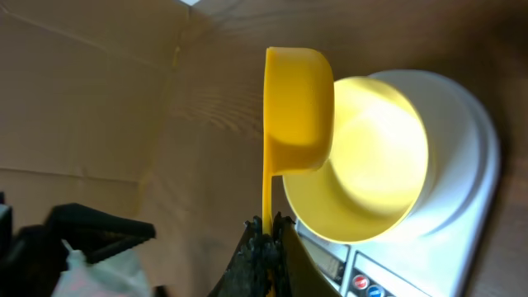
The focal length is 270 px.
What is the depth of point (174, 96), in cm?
81.0
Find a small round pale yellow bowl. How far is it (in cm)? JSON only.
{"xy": [352, 198], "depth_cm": 22.2}
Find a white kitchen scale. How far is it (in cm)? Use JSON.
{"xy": [413, 263], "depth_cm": 19.6}
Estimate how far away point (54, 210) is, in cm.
23.3
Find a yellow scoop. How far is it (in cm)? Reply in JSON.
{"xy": [298, 77], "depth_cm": 10.3}
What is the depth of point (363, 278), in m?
0.227
